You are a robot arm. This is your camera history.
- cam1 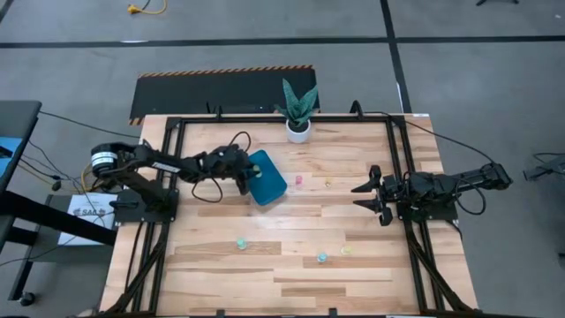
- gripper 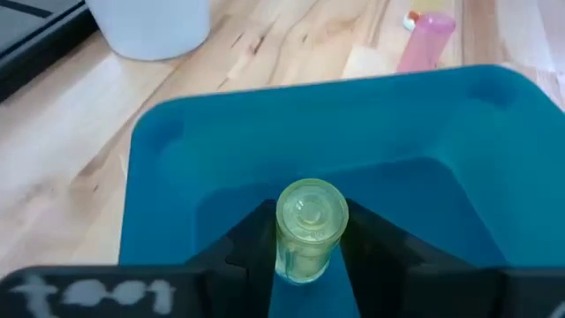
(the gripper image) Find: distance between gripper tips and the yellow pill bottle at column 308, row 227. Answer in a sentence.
The gap between the jaw tips and the yellow pill bottle at column 308, row 227 is about 22 mm.
